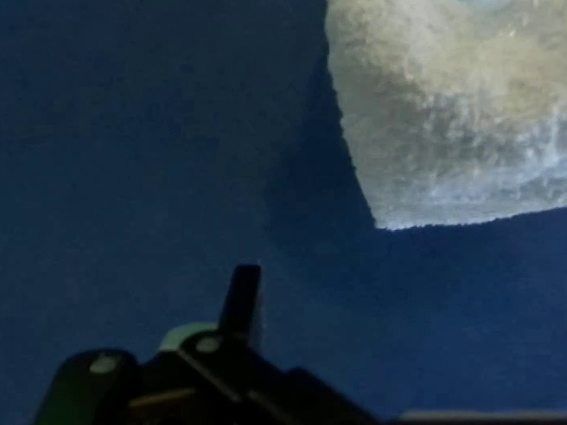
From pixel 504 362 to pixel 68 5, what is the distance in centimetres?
25.2

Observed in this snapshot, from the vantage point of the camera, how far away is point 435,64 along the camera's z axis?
13.4 cm

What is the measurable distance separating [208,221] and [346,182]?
0.064 metres

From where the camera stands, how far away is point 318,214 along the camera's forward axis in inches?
10.38

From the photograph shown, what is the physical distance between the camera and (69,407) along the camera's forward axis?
9.8 centimetres

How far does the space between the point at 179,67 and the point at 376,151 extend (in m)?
0.132

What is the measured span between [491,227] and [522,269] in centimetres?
2.5

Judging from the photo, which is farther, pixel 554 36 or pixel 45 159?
pixel 45 159

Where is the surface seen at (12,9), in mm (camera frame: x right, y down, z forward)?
(-116, -87, 257)

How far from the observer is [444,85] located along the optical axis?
0.433 feet

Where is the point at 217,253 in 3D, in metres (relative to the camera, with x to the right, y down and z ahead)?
(-0.030, 0.018, 0.266)

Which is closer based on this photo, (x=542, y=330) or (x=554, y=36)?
(x=554, y=36)

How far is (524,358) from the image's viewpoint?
267mm

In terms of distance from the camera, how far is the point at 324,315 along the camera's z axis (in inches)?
10.54

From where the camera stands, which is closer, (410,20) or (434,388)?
(410,20)

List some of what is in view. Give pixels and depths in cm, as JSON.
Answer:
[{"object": "small pale towel", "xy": [515, 104], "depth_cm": 13.2}]

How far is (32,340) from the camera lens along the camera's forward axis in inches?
10.65

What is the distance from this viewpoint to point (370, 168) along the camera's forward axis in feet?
0.540
